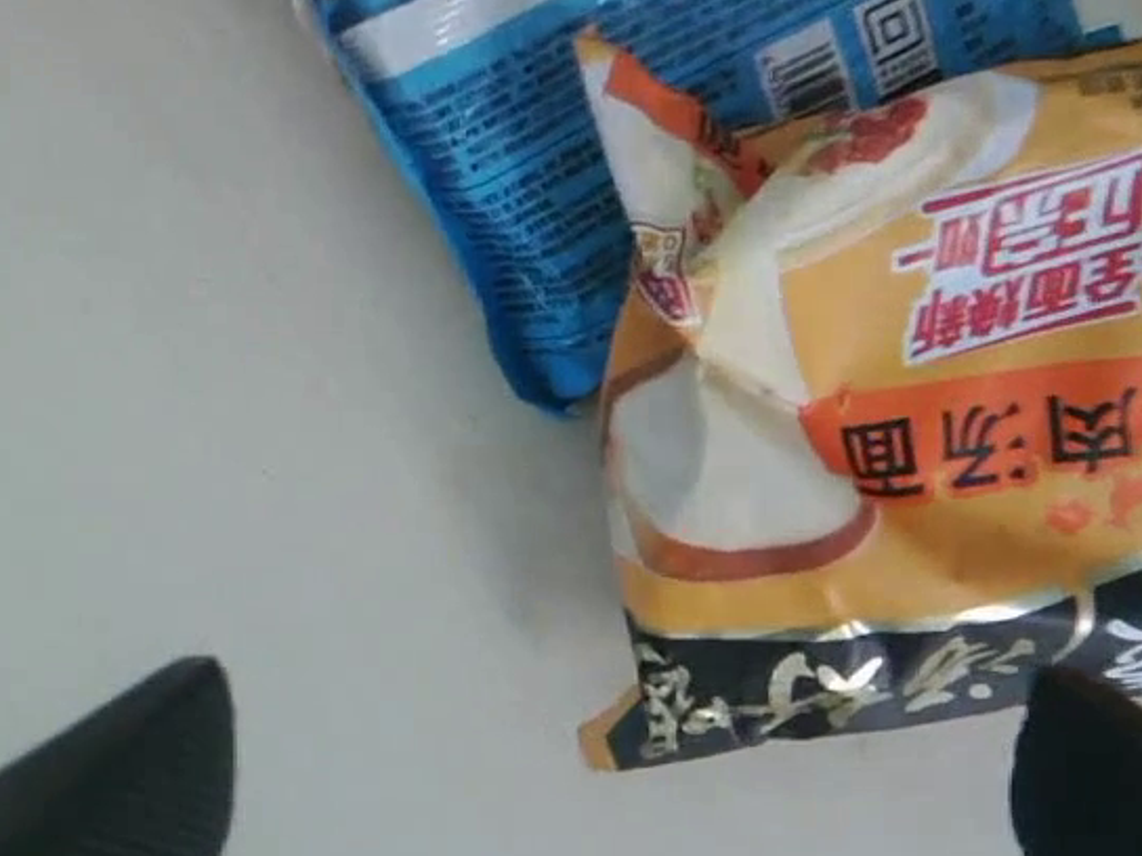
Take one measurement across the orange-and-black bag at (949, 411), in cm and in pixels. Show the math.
True span ≈ 11.4 cm
Endpoints: (948, 80), (951, 718)
Apparent span = sqrt((951 - 948)^2 + (718 - 80)^2) = 638 px
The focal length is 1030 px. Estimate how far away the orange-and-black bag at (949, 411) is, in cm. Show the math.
Depth = focal length * true span / apparent span = 1030 * 11.4 / 638 = 18.4 cm
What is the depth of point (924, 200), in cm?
17.3
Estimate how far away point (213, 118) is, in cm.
23.9
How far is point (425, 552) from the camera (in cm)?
23.1
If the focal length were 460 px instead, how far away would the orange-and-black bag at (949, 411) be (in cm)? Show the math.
Depth = focal length * true span / apparent span = 460 * 11.4 / 638 = 8.2 cm
